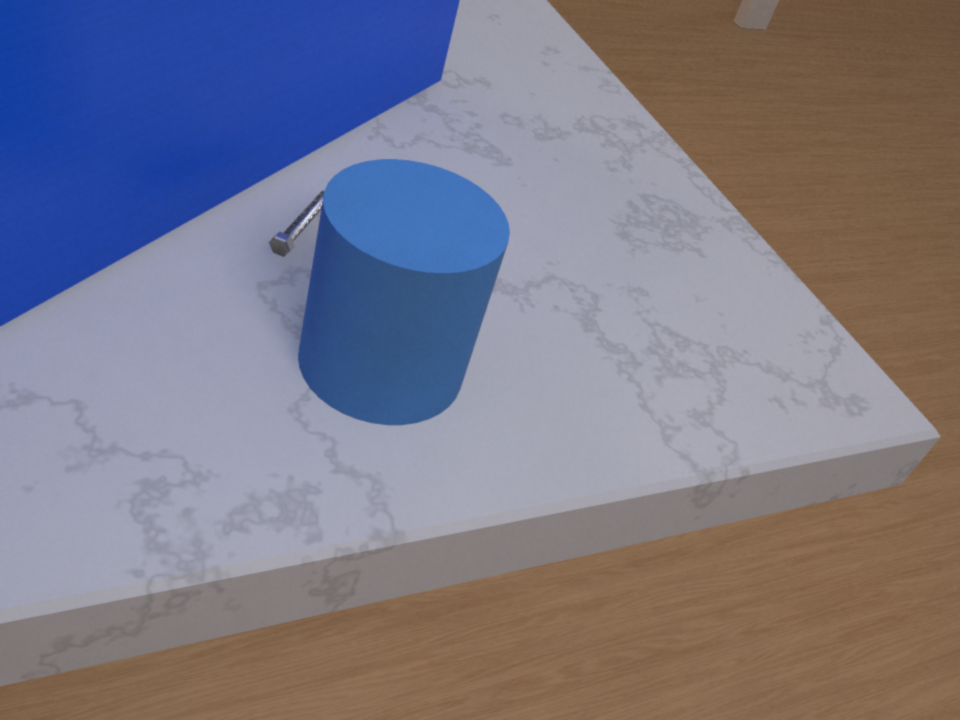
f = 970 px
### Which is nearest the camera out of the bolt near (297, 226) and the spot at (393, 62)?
bolt near (297, 226)

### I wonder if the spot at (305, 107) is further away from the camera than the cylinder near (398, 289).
yes

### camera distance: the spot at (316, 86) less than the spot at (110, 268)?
no

